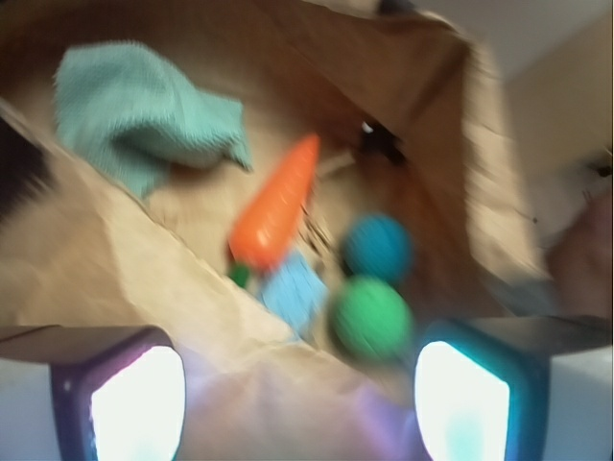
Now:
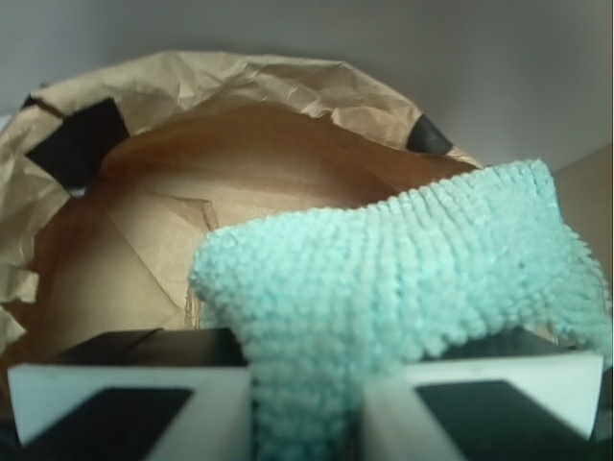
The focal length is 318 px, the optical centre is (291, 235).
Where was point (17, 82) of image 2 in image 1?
out of view
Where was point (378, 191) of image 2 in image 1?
[321, 110]
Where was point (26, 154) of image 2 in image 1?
out of view
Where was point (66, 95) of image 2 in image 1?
out of view
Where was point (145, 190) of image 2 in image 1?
[41, 84]
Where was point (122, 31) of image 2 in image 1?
out of view
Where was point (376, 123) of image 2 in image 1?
out of view
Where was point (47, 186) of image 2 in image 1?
out of view
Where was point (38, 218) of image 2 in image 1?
out of view
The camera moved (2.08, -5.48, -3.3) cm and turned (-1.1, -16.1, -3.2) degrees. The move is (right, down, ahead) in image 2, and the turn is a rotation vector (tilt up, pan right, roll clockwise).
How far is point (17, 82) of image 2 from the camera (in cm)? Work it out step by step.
Match in image 1: out of view, so can't triangulate
Depth ≈ 18.2 cm
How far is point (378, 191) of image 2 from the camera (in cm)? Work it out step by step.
Match in image 1: (321, 110)
Lens distortion: small
With the camera's turn undone = (321, 110) rotated by (1.1, 16.1, 3.2) degrees = (425, 98)
Disparity in y = 98 − 191 = -93 px
Pixels from centre = 98 − 235 = -137 px
Depth = (focal length × move down − pixels from centre × move ahead) / disparity = (318 × (-5.48) − (-137) × (-3.3)) / (-93) = (-1742.64 − 452.1) / (-93) = -2194.74 / (-93) = 23.6 cm
